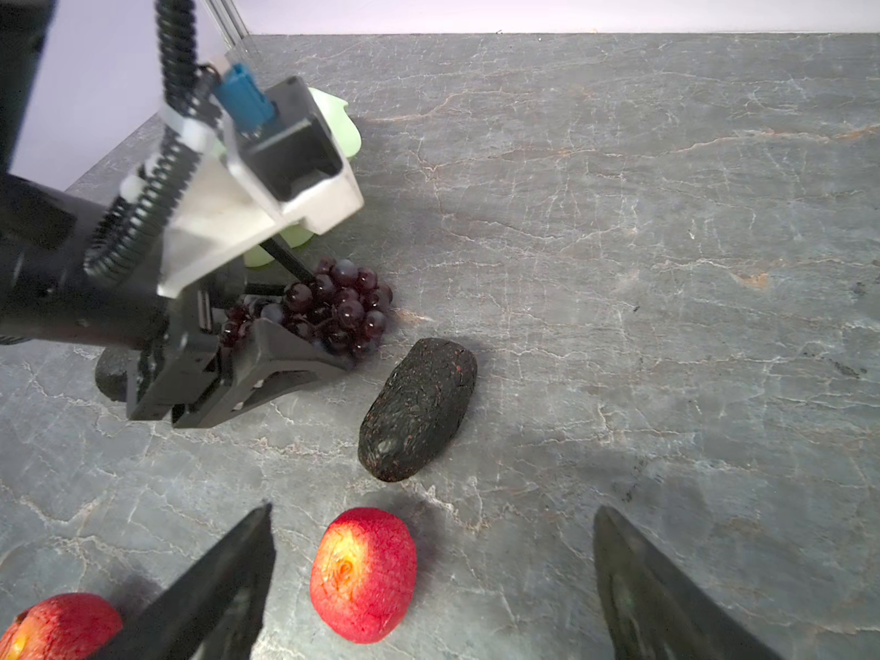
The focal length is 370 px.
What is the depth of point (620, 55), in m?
0.404
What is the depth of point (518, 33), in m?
0.474
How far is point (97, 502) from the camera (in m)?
0.264
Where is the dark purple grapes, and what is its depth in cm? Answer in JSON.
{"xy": [339, 308], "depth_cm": 24.8}
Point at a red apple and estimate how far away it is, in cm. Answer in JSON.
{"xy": [363, 573], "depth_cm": 16.5}
